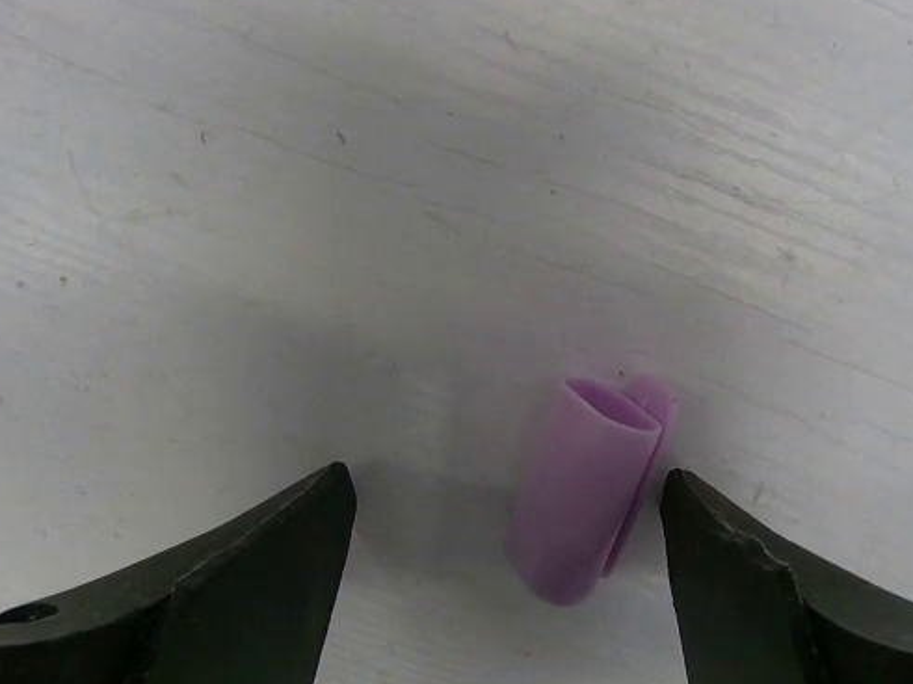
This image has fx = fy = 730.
lateral offset of the pink highlighter from the gripper fingers? Report lengths in centimetres.
=> 1.4 centimetres to the right
Need depth of the pink highlighter from the camera. Report lengths in centimetres.
=> 14.2 centimetres
